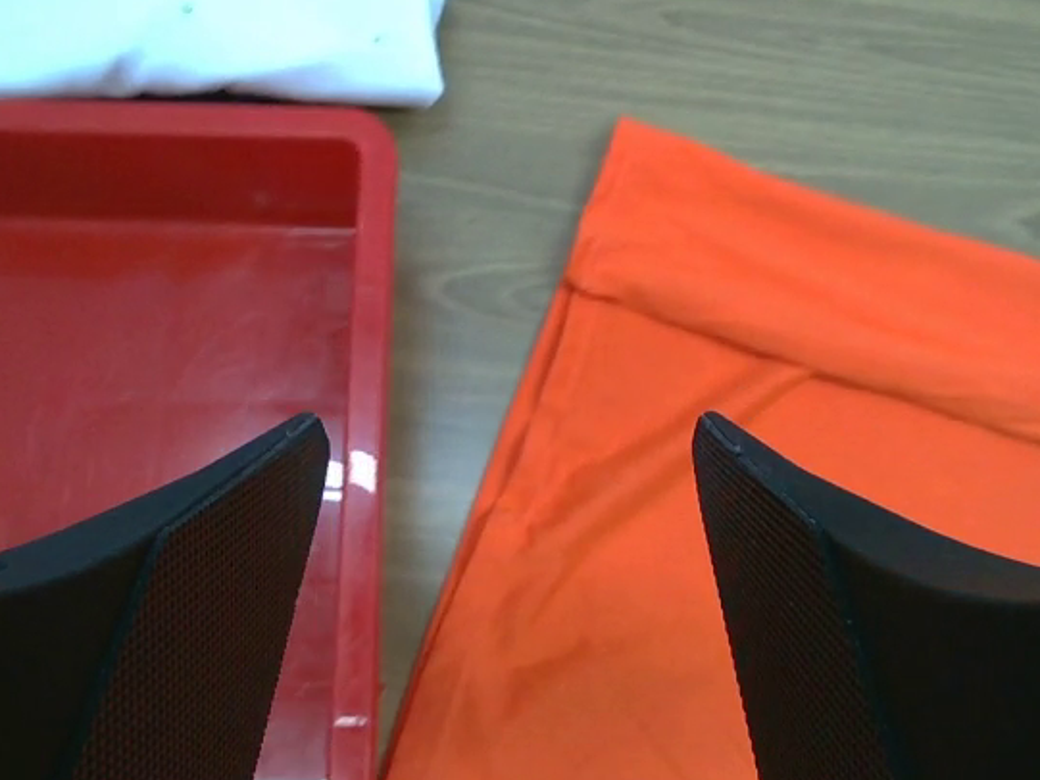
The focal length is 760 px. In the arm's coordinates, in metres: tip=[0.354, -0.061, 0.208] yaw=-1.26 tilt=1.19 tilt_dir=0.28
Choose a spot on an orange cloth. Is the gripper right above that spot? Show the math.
Orange cloth: pixel (952, 377)
Where the gripper would land: (485, 513)
Error right in the image ~ 0.218 m
Error up in the image ~ 0.062 m
Image right, in the arm's axes = (cos(yaw), sin(yaw)) = (cos(-1.26), sin(-1.26)) = (0.306, -0.952)
Image up, in the arm's axes = (-sin(yaw), cos(yaw)) = (0.952, 0.306)
Move = error right * image right + error up * image up = 0.218 * (0.306, -0.952) + 0.062 * (0.952, 0.306) = (0.126, -0.189) m
Goal = tip + move = (0.354, -0.061) + (0.126, -0.189) = (0.480, -0.250) m
Length of the move = sqrt(0.126**2 + (-0.189)**2) = 0.227 m
Lined up (within 0.02 m)? 0.227 >= 0.02, so no
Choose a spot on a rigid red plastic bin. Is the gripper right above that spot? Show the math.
Rigid red plastic bin: pixel (154, 281)
Where the gripper would land: (485, 513)
Error right in the image ~ -0.153 m
Error up in the image ~ 0.100 m
Image right, in the arm's axes = (cos(yaw), sin(yaw)) = (cos(-1.26), sin(-1.26)) = (0.306, -0.952)
Image up, in the arm's axes = (-sin(yaw), cos(yaw)) = (0.952, 0.306)
Move = error right * image right + error up * image up = -0.153 * (0.306, -0.952) + 0.100 * (0.952, 0.306) = (0.048, 0.176) m
Goal = tip + move = (0.354, -0.061) + (0.048, 0.176) = (0.402, 0.115) m
Length of the move = sqrt(0.048**2 + 0.176**2) = 0.182 m
Lined up (within 0.02 m)? 0.182 >= 0.02, so no
